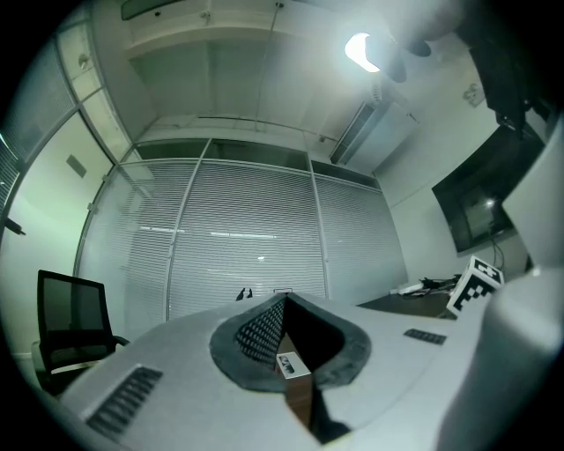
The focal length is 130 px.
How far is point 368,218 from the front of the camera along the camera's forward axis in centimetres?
152.6

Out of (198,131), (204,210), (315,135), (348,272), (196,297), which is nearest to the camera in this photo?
(196,297)

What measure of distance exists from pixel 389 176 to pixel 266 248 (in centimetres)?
217.7

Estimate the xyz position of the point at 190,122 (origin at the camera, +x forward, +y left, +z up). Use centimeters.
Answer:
(146.1, 141.8, 156.9)

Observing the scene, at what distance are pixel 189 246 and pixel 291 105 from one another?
2.276m

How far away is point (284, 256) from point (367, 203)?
137.4cm

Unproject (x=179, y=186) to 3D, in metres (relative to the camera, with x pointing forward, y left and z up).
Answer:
(1.074, 1.027, 0.391)

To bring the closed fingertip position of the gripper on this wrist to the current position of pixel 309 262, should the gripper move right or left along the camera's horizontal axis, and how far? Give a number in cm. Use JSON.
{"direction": "right", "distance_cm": 21.3}

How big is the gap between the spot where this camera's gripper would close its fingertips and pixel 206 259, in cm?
103.3

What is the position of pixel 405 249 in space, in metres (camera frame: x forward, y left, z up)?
(1.419, -1.640, -0.319)

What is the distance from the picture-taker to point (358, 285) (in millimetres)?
1150

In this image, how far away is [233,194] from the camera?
119.3 cm

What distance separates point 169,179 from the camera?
1.072 metres

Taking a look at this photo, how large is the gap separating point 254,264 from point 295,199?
0.760 meters

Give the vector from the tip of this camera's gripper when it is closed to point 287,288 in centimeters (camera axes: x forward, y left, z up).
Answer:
(84.5, -1.6, -42.0)

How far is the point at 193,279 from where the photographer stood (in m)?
0.839

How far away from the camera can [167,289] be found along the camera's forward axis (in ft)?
2.449

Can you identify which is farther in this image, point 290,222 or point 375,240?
point 375,240

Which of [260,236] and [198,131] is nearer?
[260,236]

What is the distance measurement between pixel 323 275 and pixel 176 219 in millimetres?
1377

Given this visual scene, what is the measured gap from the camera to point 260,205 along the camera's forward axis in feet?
3.993

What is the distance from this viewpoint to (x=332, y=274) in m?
1.138

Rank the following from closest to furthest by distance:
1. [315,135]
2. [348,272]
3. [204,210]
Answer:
1. [204,210]
2. [348,272]
3. [315,135]

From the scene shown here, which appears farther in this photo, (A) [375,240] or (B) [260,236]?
(A) [375,240]

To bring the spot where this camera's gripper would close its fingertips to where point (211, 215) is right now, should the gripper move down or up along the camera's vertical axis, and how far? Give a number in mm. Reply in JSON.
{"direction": "up", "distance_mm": 147}

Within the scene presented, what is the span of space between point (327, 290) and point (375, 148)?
76.03 inches

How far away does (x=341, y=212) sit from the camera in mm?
1443
